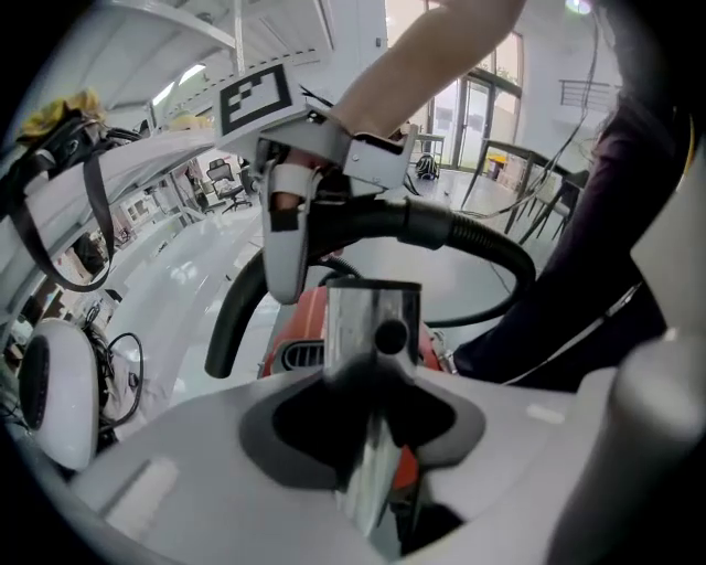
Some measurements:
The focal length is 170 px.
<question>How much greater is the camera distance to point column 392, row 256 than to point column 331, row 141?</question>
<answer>Close to 90.6 centimetres.</answer>
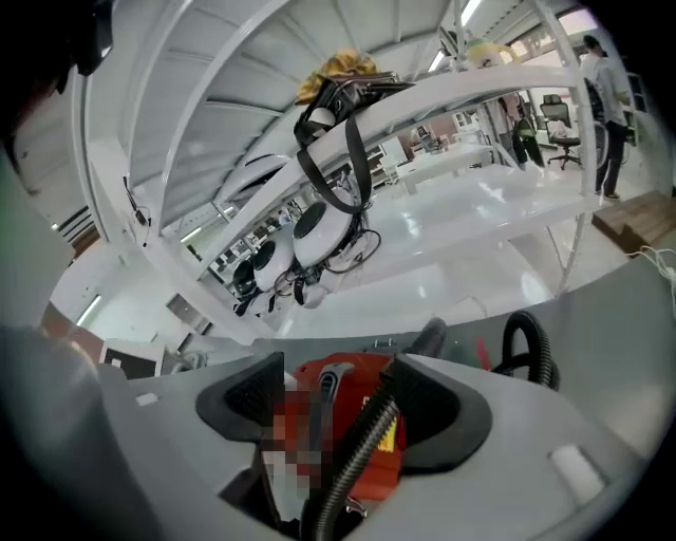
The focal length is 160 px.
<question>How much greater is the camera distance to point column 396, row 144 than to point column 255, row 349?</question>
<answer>Close to 232.2 centimetres.</answer>
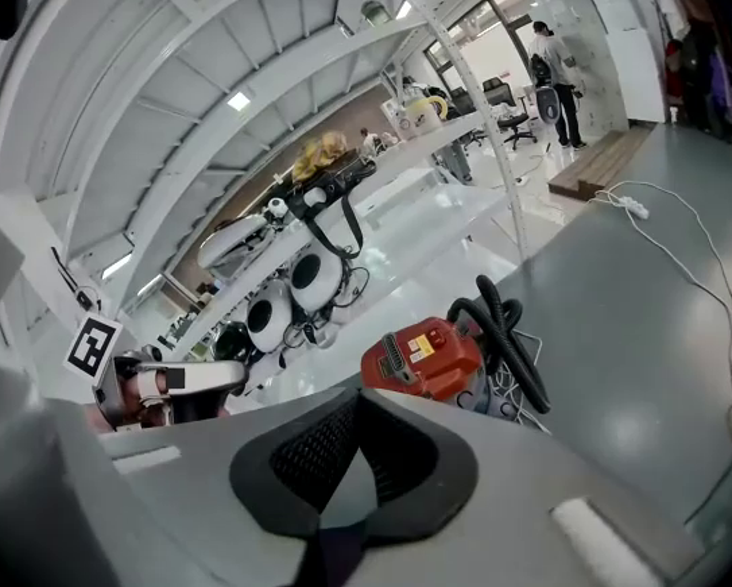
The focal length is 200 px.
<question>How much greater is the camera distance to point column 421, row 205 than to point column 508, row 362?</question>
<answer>Close to 74.7 centimetres.</answer>
